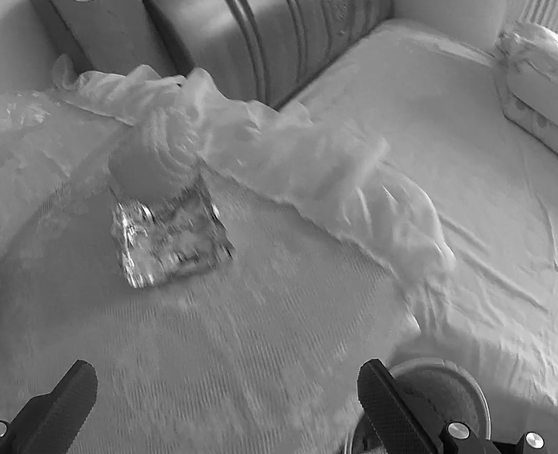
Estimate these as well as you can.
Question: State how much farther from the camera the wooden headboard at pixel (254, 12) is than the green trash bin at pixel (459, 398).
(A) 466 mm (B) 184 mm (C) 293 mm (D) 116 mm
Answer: (D)

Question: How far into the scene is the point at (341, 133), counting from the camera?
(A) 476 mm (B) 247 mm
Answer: (B)

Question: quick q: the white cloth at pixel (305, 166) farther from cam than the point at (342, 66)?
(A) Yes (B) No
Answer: (B)

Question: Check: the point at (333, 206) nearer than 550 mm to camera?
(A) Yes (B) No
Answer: (A)

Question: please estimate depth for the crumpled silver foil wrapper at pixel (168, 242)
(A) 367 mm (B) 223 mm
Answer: (B)

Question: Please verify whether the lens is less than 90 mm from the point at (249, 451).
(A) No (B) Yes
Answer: (A)

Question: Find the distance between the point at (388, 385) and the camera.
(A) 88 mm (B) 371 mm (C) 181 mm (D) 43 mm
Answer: (A)

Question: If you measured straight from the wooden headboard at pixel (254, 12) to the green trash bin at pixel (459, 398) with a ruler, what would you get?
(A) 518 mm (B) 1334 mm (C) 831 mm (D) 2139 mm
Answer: (C)

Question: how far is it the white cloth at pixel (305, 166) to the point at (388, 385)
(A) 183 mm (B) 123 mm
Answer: (A)

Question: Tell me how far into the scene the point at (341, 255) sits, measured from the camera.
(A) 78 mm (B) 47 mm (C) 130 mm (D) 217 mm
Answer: (D)

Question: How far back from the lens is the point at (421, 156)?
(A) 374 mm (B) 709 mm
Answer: (B)

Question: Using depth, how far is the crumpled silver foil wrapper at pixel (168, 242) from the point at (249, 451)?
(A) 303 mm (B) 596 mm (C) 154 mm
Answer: (C)

